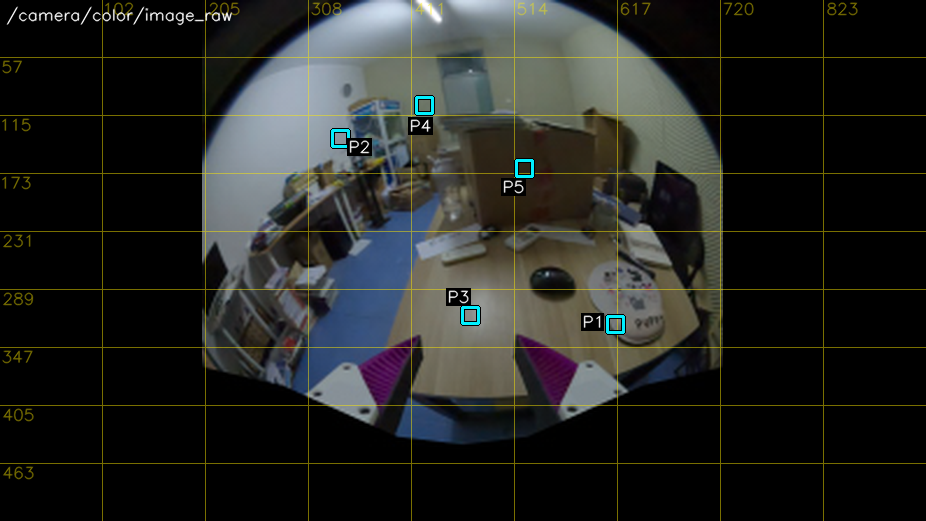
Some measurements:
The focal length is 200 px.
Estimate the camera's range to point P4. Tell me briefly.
Close to 3.010 metres.
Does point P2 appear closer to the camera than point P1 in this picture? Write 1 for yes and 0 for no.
0
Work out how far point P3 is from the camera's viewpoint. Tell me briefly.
Maybe 0.399 metres.
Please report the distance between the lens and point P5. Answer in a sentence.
Its depth is about 0.527 metres.
